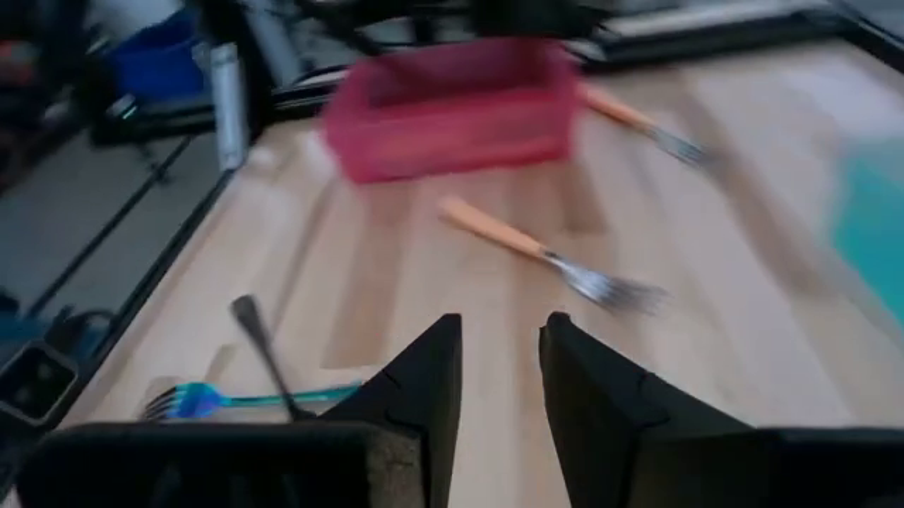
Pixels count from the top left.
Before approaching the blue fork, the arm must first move one hundred eighty millimetres left and one hundred thirty-four millimetres down.
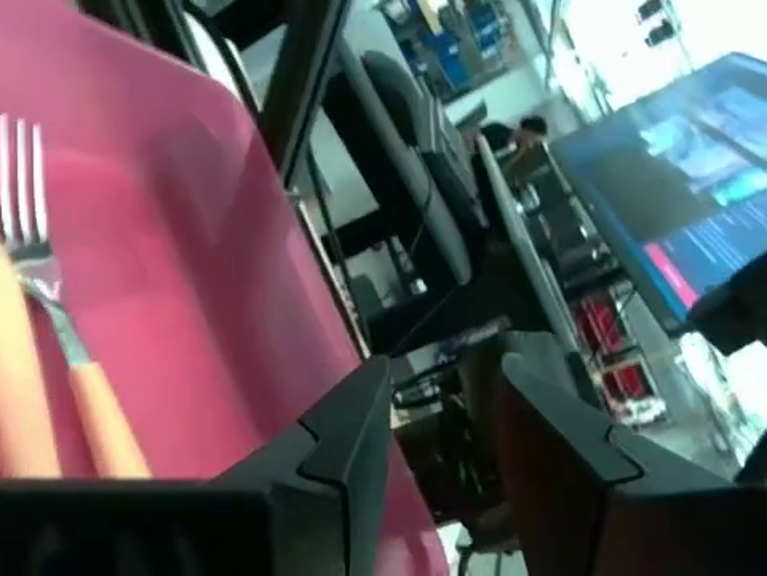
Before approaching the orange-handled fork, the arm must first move one hundred four millimetres left and sixty-three millimetres down.
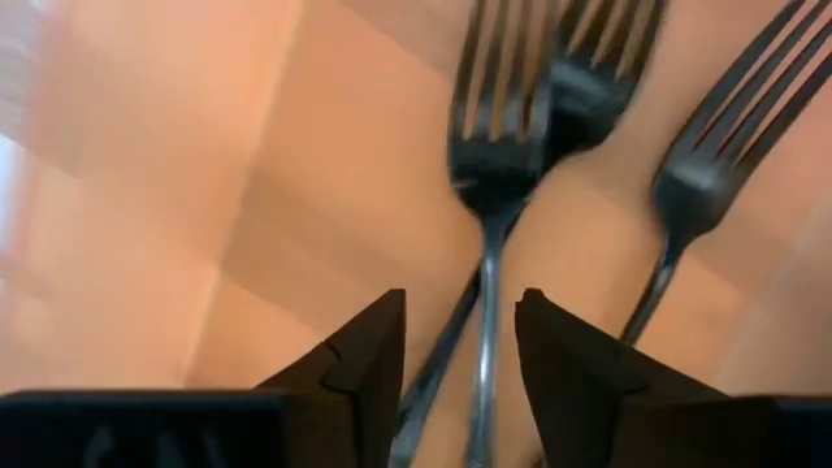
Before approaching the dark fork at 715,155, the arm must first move seventy-seven millimetres right and thirty-five millimetres up.
